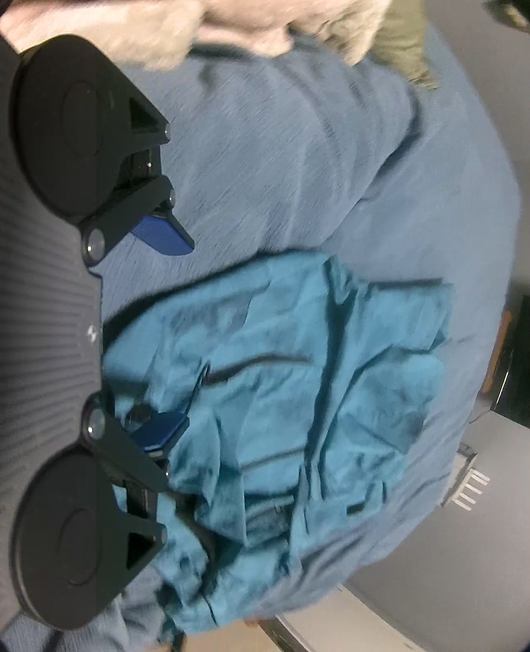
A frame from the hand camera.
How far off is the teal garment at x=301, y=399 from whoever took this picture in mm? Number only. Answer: 434
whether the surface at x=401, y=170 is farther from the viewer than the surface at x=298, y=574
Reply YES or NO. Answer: NO
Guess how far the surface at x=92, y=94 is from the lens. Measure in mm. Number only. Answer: 45
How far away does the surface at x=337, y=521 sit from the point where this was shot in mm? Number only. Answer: 566
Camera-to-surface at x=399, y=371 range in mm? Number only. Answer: 504
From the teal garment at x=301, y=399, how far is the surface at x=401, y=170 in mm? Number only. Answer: 376
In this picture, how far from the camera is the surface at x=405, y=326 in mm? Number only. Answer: 498
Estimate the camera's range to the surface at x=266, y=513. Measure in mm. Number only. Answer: 473
